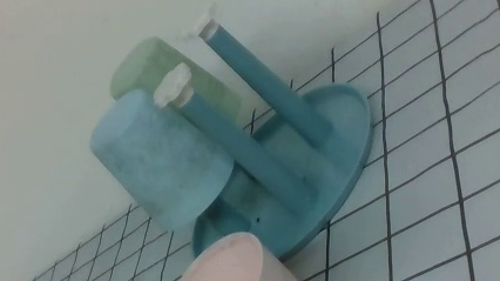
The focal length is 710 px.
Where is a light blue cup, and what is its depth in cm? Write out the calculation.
Position in the image: (173, 169)
Opposite edges: (109, 110), (210, 204)
Size in pixels = √((210 − 109)² + (204 − 110)²) = 138 px
Physical size ≈ 9.9 cm
Depth = focal length × physical size / size in pixels = 710 × 9.9 / 138 = 50.9 cm
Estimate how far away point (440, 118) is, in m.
0.479
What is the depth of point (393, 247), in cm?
43.9
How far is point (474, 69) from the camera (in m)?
0.482
